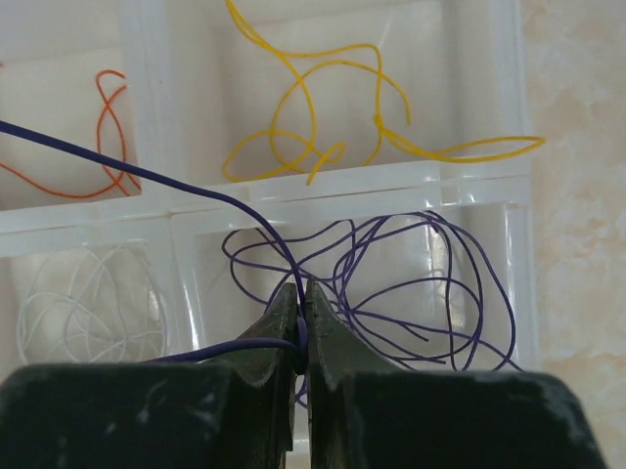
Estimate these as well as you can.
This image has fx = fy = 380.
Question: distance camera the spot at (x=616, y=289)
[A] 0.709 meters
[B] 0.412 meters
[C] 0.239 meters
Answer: [C]

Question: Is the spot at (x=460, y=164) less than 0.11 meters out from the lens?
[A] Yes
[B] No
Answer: [B]

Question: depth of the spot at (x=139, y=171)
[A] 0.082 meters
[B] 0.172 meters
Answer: [B]

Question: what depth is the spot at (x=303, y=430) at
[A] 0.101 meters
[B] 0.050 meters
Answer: [A]

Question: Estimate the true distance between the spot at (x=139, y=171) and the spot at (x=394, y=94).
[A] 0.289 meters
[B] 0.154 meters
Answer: [B]

